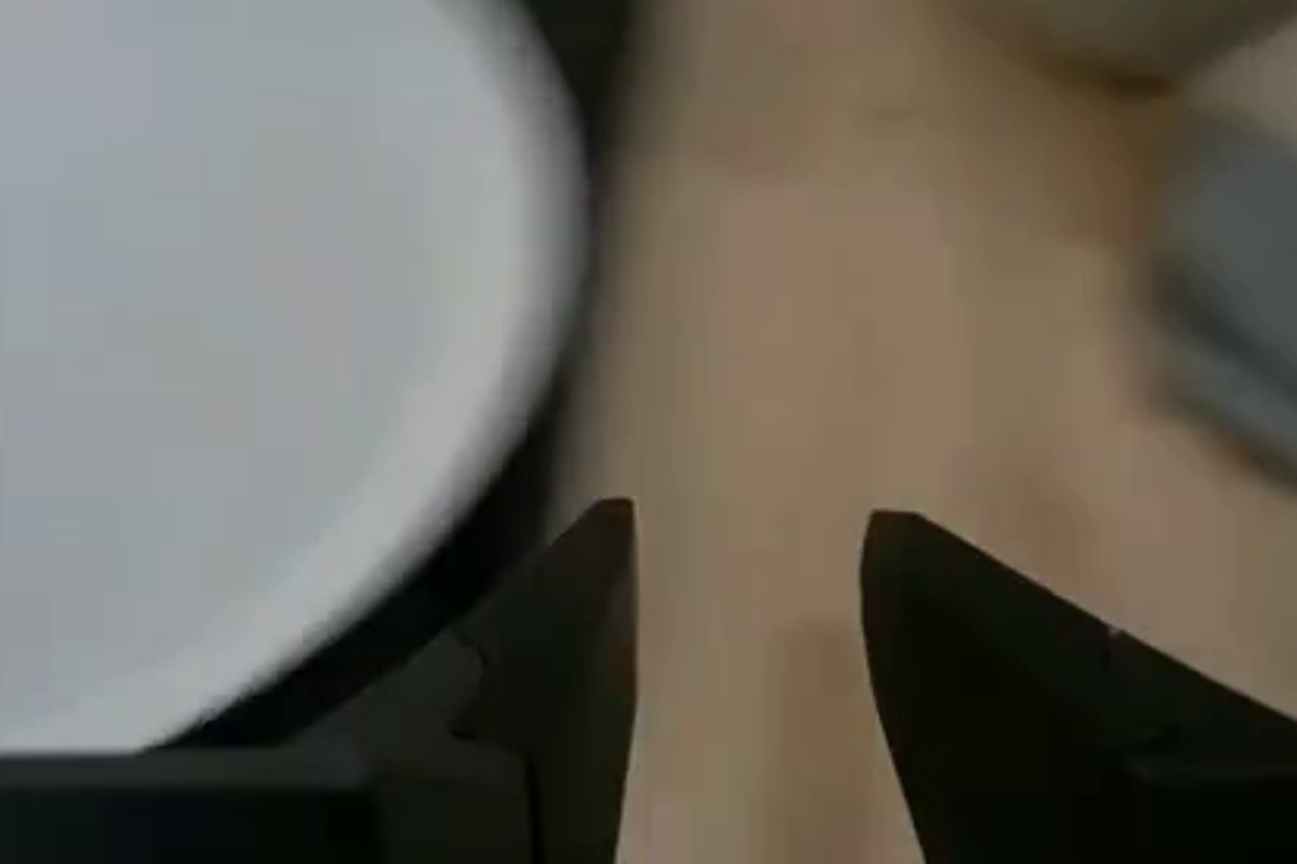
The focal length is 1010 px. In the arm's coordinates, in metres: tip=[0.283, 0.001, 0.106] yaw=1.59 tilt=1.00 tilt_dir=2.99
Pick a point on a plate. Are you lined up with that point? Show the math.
Plate: pixel (29, 266)
Spot straight below the gripper: (574, 787)
Offset right in the picture ≈ -0.127 m
Offset up in the picture ≈ 0.096 m
Picture right, in the arm's axes = (cos(yaw), sin(yaw)) = (cos(1.59), sin(1.59)) = (-0.019, 1.000)
Picture up, in the arm's axes = (-sin(yaw), cos(yaw)) = (-1.000, -0.019)
Move = offset right · picture right + offset up · picture up = -0.127 · (-0.019, 1.000) + 0.096 · (-1.000, -0.019) = (-0.094, -0.129) m
Target = tip + move = (0.283, 0.001) + (-0.094, -0.129) = (0.189, -0.128) m
Distance to move = √((-0.094)² + (-0.129)²) = 0.160 m
Lined up (within 0.02 m)? 0.160 ≥ 0.02, so no
